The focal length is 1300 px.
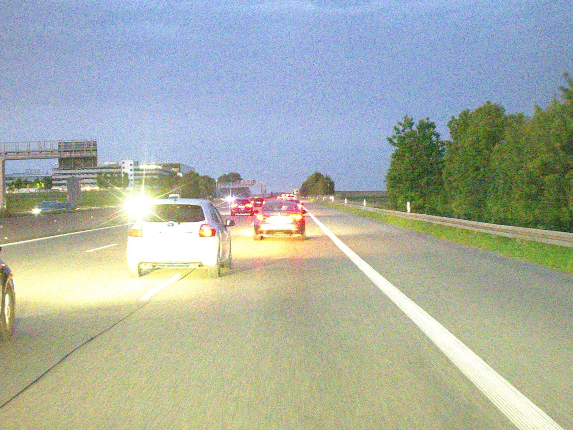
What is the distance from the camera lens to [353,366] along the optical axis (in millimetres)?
11920

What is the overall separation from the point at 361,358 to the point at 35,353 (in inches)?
128

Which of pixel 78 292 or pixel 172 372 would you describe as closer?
pixel 172 372

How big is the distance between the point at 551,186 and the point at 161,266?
932 inches

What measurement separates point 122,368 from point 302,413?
2.89 metres

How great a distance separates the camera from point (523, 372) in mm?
11440

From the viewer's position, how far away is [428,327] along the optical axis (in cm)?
1536

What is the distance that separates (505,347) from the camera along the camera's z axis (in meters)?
13.4

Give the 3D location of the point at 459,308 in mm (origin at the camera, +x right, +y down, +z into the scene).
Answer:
(2394, 1288, 17901)

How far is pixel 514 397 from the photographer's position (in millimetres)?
9993

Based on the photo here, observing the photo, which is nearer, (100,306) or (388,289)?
(100,306)

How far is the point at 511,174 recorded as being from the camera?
50.1 meters

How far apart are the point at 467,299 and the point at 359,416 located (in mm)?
10641

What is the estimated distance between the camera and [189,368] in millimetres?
11706

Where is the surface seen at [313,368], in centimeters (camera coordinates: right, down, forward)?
(25, 140, 1191)

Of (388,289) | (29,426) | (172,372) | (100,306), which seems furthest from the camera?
(388,289)

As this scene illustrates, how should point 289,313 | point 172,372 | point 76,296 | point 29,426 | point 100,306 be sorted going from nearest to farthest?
1. point 29,426
2. point 172,372
3. point 289,313
4. point 100,306
5. point 76,296

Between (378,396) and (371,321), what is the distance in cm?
633

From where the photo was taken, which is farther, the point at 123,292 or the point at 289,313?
the point at 123,292

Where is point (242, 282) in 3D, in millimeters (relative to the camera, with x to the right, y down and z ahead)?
(-803, 1219, 23494)

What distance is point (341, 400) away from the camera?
10001 mm

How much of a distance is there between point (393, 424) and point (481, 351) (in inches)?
170

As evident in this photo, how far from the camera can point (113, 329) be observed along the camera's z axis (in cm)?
1524
